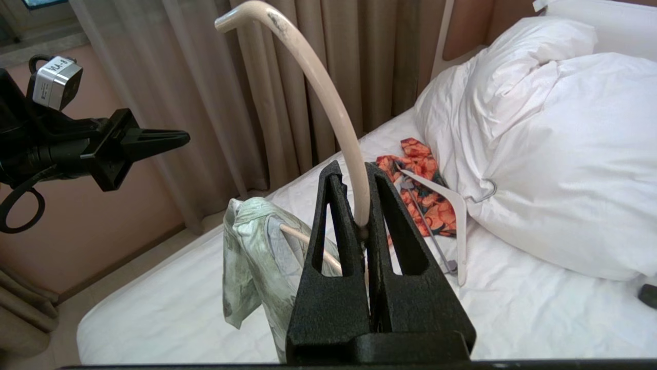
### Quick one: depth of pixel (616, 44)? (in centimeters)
107.3 cm

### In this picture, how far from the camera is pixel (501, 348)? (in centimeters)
75.1 cm

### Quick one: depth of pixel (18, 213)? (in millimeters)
1378 mm

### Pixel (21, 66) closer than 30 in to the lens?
no

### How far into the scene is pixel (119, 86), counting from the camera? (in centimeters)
136.6 cm

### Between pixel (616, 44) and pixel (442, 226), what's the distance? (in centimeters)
84.8 cm

